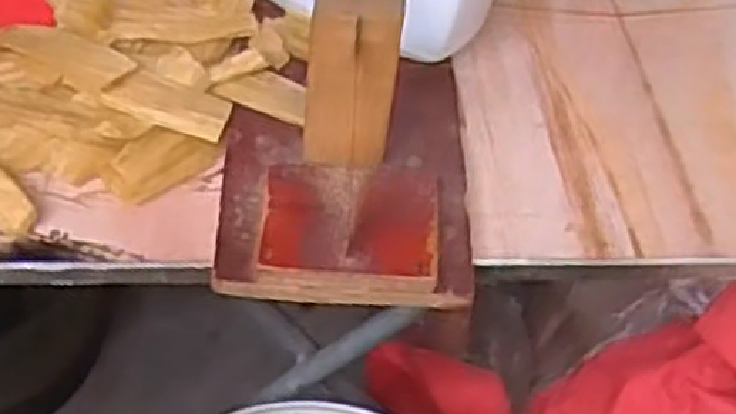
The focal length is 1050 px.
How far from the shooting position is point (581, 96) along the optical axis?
1.955 feet

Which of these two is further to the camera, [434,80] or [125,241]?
[434,80]

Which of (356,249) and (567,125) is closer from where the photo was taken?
(356,249)

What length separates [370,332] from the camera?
702 mm

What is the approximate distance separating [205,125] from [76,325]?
45.0 cm

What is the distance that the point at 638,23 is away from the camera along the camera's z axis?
640 mm

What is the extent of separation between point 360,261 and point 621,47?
9.66 inches

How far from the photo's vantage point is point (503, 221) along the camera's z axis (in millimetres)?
524

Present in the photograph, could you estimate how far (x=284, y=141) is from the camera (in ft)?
1.747

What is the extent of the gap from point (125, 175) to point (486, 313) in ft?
1.866

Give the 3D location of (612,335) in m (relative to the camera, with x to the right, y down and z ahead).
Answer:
(0.221, 0.116, 0.959)

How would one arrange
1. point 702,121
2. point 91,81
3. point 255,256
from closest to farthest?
1. point 255,256
2. point 91,81
3. point 702,121

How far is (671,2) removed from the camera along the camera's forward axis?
657 millimetres

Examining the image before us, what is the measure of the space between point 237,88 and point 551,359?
554 millimetres

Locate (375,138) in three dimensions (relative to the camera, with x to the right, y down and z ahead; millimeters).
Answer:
(3, -32, 495)

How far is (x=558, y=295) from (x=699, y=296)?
0.458ft

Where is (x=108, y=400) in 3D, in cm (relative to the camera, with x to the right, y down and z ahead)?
(-25.2, 18.8, 100.7)

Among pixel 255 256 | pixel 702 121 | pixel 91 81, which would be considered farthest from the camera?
pixel 702 121

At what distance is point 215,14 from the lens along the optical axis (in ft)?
1.921

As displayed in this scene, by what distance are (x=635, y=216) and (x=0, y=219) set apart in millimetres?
312

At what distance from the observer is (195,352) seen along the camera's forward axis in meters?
1.029

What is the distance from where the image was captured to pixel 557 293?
100.0cm

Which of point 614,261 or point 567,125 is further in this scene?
point 567,125
